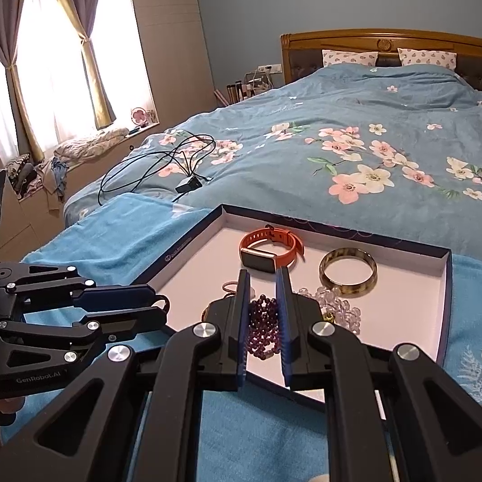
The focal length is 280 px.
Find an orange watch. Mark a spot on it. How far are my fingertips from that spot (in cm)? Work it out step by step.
Where the fingertips would meet: pixel (263, 285), depth ~ 12.9 cm
Orange watch: pixel (253, 258), depth ~ 29.5 cm
Forward = object depth - fingertip depth = 29.5 - 12.9 = 16.6 cm
Right of the fingertips ~ -0.9 cm
Down from the fingertips ~ 1.6 cm
Straight-line distance = sqrt(forward**2 + right**2 + down**2) = sqrt(16.6**2 + (-0.9)**2 + 1.6**2) = 16.7 cm
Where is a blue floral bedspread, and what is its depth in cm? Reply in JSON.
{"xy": [405, 153], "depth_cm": 69.5}
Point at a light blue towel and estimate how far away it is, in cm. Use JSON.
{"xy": [255, 435], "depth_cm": 15.4}
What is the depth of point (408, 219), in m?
0.430
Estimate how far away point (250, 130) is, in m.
1.035
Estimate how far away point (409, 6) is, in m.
1.413
